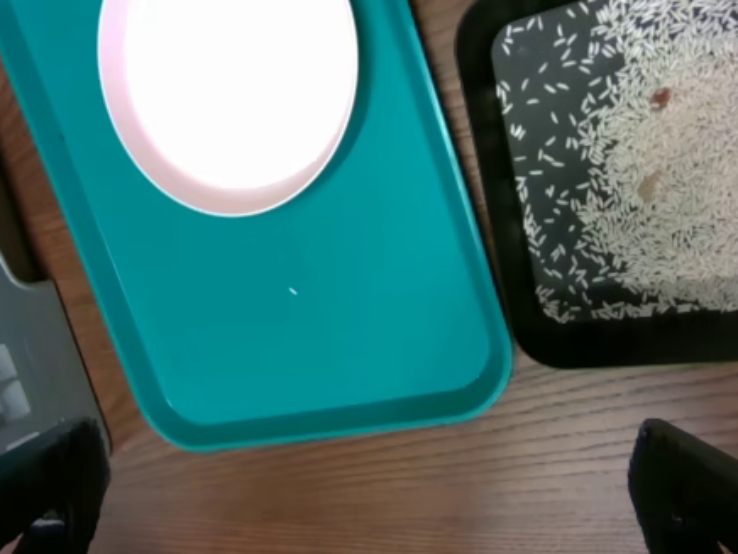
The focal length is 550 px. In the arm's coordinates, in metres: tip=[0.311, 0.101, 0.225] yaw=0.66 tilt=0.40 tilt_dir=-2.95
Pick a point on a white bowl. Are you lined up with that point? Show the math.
White bowl: pixel (229, 53)
Where the gripper would land: (516, 213)
Error right in the picture ≈ -0.182 m
Error up in the picture ≈ 0.089 m
Picture right, in the arm's axes = (cos(yaw), sin(yaw)) = (cos(0.66), sin(0.66)) = (0.790, 0.613)
Picture up, in the arm's axes = (-sin(yaw), cos(yaw)) = (-0.613, 0.790)
Move = error right × picture right + error up × picture up = -0.182 × (0.790, 0.613) + 0.089 × (-0.613, 0.790) = (-0.198, -0.041) m
New position = tip + move = (0.311, 0.101) + (-0.198, -0.041) = (0.113, 0.060) m
Length of the move = √((-0.198)² + (-0.041)²) = 0.202 m
Lined up (within 0.02 m)? 0.202 ≥ 0.02, so no
